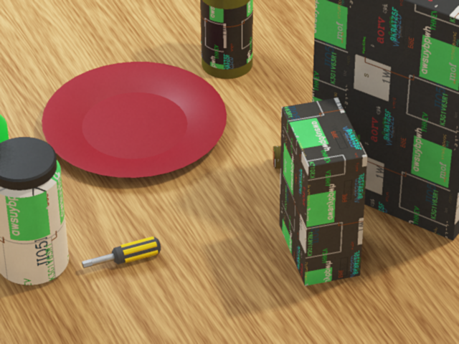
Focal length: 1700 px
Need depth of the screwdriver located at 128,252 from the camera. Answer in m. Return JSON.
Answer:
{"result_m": 1.8}
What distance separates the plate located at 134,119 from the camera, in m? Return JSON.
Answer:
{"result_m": 2.0}
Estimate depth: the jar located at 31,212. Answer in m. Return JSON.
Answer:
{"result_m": 1.7}
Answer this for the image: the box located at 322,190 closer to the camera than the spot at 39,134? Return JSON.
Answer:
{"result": true}
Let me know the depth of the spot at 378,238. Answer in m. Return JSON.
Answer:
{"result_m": 1.8}
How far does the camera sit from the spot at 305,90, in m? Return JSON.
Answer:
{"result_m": 2.0}
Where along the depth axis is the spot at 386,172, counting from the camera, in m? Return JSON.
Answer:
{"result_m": 1.8}
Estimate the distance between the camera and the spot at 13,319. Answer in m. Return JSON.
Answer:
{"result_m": 1.8}
